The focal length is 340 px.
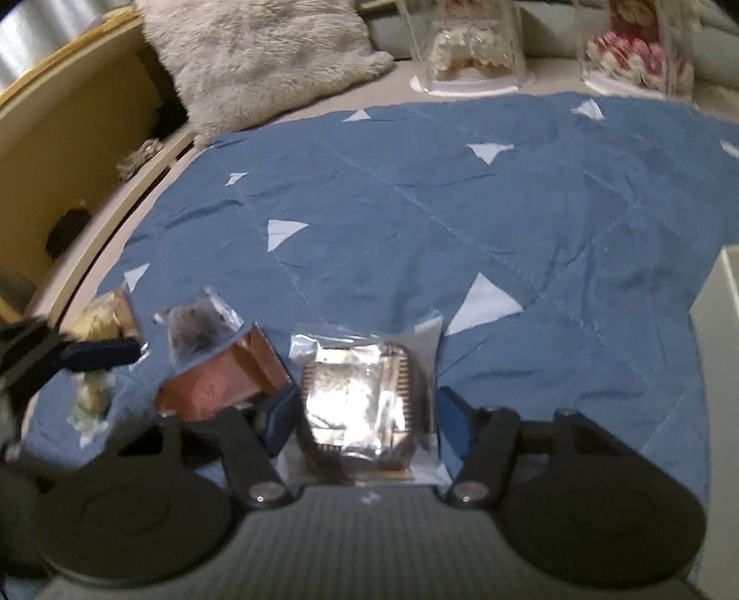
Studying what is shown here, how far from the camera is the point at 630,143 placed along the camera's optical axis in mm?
212

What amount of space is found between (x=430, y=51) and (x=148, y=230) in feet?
1.490

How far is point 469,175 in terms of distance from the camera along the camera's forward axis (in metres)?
0.250

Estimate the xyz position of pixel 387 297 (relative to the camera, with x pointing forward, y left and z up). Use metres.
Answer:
(0.209, -0.010, 0.010)

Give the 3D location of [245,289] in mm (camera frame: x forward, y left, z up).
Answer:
(245, 94, 19)

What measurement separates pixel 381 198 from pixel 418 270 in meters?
0.085

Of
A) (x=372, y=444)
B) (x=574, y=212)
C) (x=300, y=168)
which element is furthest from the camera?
(x=300, y=168)

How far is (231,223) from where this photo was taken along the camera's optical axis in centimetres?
29.8

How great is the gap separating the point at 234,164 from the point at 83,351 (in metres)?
0.310

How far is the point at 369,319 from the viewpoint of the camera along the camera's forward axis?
204mm

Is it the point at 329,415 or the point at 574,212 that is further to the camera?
the point at 574,212

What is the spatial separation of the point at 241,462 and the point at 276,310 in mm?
167

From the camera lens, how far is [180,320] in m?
0.213

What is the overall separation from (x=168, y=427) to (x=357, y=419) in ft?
0.245

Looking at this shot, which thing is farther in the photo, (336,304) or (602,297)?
(336,304)

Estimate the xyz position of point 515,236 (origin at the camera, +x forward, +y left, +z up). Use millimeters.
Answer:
(204, -94, 51)

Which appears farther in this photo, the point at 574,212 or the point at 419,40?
the point at 419,40

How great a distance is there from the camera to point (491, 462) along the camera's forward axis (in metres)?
0.065

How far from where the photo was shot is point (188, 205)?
0.341 meters

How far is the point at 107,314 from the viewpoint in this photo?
0.223 metres

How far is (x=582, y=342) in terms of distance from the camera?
0.154 metres

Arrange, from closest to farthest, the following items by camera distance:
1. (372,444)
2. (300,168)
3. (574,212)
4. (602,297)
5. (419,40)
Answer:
(372,444), (602,297), (574,212), (300,168), (419,40)

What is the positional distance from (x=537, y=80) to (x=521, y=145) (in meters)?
0.274
